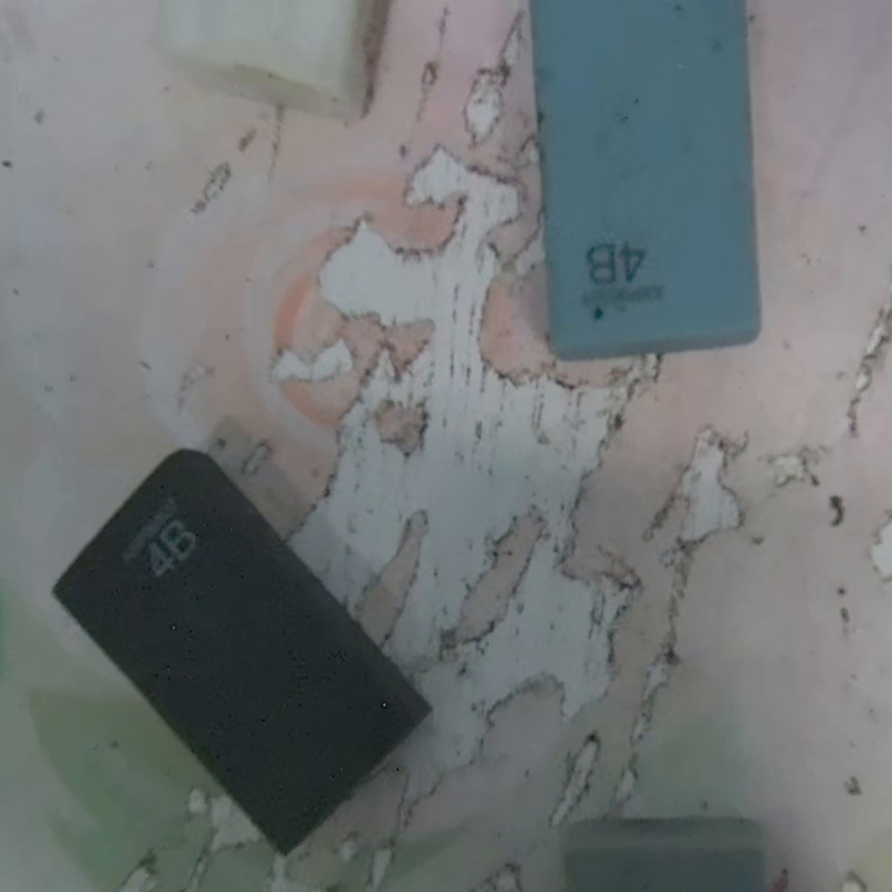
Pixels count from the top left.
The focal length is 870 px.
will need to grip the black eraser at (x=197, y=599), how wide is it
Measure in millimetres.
25 mm or so.
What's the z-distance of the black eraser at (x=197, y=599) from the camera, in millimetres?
107 mm, roughly.
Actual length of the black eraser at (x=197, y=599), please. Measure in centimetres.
4.3 cm or so.
